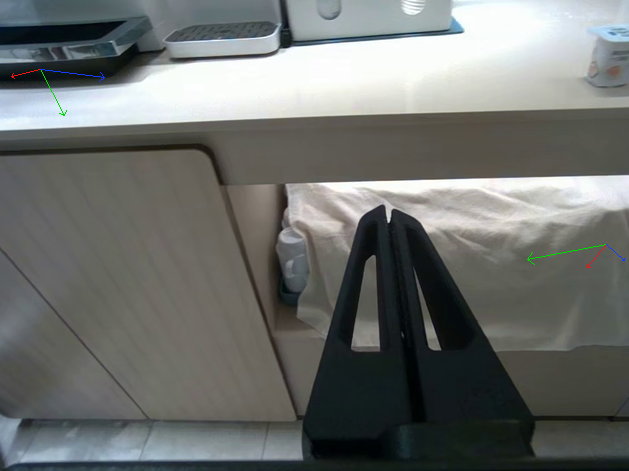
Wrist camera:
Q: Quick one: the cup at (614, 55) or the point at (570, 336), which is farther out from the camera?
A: the point at (570, 336)
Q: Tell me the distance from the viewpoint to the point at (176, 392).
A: 1073 millimetres
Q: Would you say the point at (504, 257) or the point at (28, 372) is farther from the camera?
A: the point at (28, 372)
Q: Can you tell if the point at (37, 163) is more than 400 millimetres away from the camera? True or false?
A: true
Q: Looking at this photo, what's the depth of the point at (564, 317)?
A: 803 millimetres
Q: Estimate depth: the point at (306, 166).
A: 591 millimetres
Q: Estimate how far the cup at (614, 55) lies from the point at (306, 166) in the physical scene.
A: 415 millimetres
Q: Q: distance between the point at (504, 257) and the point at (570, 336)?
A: 211 millimetres
